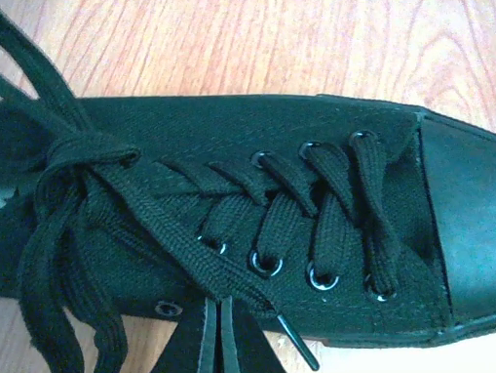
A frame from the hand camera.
Could you tell me the side and height adjustment to line the gripper up with the shoe located at (x=363, y=222)? Answer in a sentence.

The sideways and vertical offset from the gripper's axis to the shoe located at (x=363, y=222) is 1.6 inches to the right and 0.6 inches up.

Along the gripper's pointing direction, would the shoe located at (x=363, y=222) lie beyond a 0.38 inches advance? Write 1 for yes and 0 for no.

1

